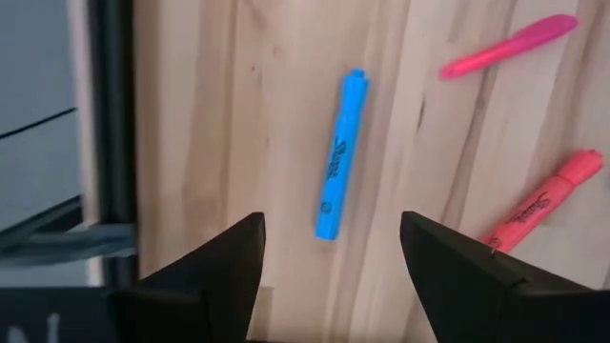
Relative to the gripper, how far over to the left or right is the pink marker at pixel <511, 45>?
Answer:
About 126mm right.
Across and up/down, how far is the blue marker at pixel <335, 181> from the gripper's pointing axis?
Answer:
Move the gripper 9mm right and 23mm down.
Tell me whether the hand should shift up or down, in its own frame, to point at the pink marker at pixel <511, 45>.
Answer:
Shift up.
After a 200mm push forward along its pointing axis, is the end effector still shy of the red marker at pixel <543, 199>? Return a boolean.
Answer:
False
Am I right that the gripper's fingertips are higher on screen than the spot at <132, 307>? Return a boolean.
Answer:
True.
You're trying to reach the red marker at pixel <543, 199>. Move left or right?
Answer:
Right, no doubt.
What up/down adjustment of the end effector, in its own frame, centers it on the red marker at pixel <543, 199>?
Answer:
It's 40mm down.
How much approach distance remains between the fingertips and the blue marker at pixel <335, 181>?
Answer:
About 105mm along the axis.
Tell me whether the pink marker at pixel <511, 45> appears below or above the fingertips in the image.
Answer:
In the image, the pink marker at pixel <511, 45> is above the fingertips.
